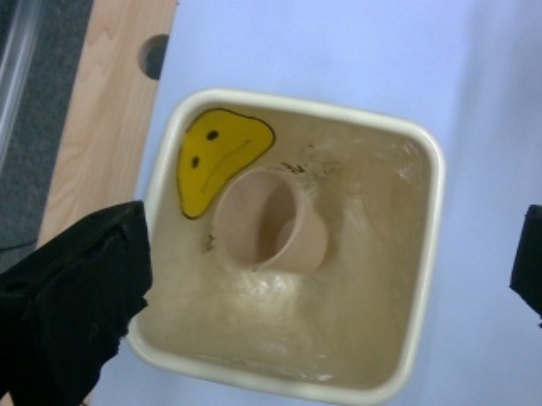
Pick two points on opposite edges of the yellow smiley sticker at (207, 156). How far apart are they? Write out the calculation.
Actual span ~ 6.1 cm
Endpoints: (178, 187), (247, 117)
Span in pixels = sqrt((247 - 178)**2 + (187 - 117)**2) = 98 px
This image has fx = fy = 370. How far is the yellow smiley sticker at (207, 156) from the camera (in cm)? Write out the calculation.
Depth = focal length * actual span / span in pixels = 370 * 6.1 / 98 = 23.0 cm
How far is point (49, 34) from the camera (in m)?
1.036
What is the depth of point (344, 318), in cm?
30.2
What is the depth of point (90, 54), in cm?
38.5
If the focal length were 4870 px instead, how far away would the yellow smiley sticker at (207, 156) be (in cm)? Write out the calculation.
Depth = focal length * actual span / span in pixels = 4870 * 6.1 / 98 = 303.1 cm
